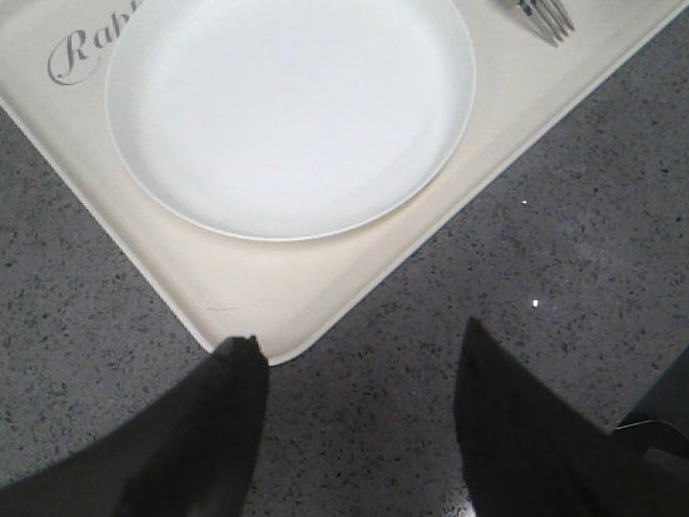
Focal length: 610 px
**I'd like the distance from the camera to the plate located at (288, 94). [meters] Leave out the unit.**
0.323

**What's the length of the vector from the tray located at (274, 299) to the plate located at (288, 94)? [meters] Leave out the unit.**
0.112

**How far does the tray located at (274, 299) lie from the point of view of this shot? [meters] Leave out the unit.**
0.284

**What's the 3D distance pixel (130, 165) to pixel (520, 282)? [meters] Leave out the unit.**
0.191

**Find the depth of pixel (392, 382). [meters] Leave out the unit.**
0.268

